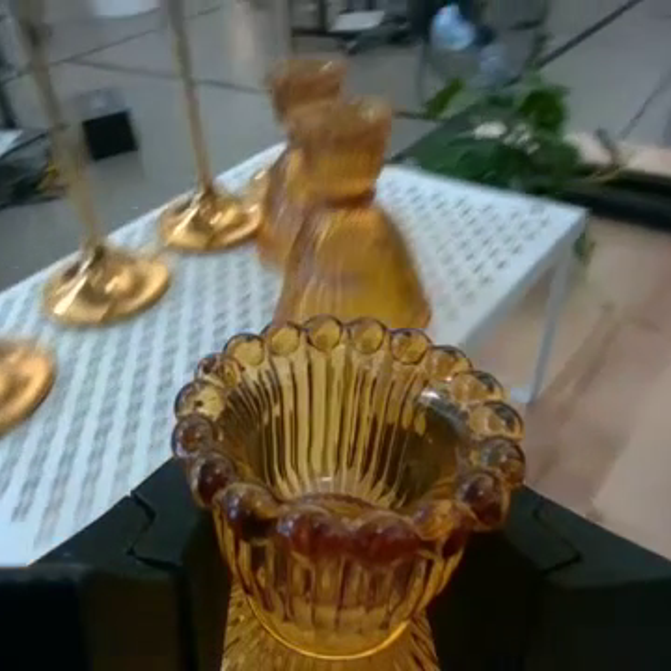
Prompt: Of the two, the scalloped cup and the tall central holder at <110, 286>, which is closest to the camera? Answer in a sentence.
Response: The scalloped cup is the nearer one.

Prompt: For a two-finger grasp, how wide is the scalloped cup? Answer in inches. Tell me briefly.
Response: 1.7 inches

